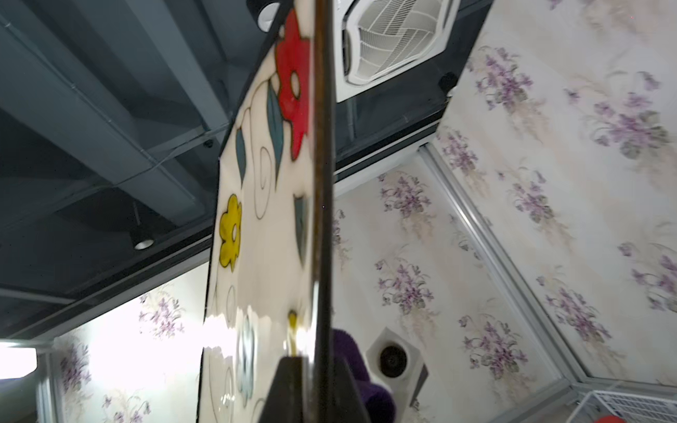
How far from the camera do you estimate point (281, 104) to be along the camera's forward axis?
11.4 cm

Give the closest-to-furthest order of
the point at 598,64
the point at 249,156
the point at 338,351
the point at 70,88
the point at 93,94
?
1. the point at 249,156
2. the point at 338,351
3. the point at 598,64
4. the point at 70,88
5. the point at 93,94

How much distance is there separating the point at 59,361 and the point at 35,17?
1848 millimetres

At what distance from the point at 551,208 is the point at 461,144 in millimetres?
224

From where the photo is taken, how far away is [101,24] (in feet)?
6.28

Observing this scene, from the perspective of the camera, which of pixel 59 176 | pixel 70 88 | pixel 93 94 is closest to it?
pixel 70 88

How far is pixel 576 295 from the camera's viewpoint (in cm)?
68.7

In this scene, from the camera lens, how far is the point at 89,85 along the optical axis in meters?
2.00

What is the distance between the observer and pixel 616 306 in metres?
0.61

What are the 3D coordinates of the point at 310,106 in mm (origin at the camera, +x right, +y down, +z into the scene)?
(-7, -25, 87)

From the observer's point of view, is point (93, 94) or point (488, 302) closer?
point (488, 302)

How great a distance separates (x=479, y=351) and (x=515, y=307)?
0.401 ft

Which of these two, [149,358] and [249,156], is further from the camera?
[149,358]

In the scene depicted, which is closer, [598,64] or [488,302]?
[598,64]

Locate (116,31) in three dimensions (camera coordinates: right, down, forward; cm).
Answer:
(-140.8, -105.8, 199.3)

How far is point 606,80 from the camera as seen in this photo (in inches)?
17.59

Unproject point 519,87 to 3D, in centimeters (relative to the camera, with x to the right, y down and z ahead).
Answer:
(28.3, -18.7, 56.8)

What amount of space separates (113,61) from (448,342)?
2.50 m

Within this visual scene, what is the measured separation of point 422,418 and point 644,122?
2.046 ft

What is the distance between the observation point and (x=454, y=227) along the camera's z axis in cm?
87.9

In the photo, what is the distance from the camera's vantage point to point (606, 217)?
0.55m

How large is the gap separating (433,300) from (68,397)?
84.7cm

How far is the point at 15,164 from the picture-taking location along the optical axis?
2.36 m
